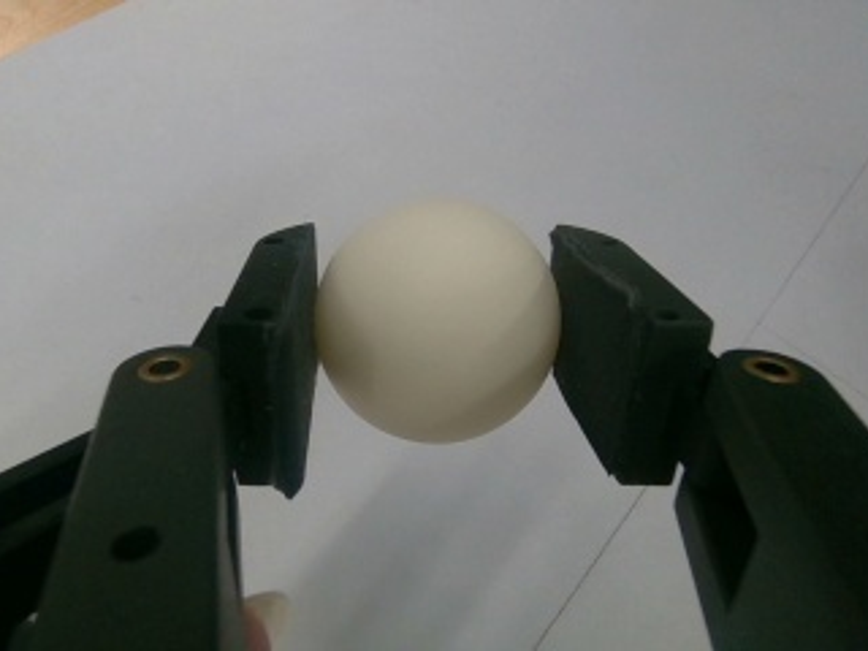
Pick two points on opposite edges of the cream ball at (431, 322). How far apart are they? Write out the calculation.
True size ≈ 4.2 cm
Edge pixels: (318, 322), (560, 322)
Size in the image = 560 - 318 = 242 px
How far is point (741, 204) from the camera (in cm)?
24.4
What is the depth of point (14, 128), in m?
0.23
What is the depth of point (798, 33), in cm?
31.1
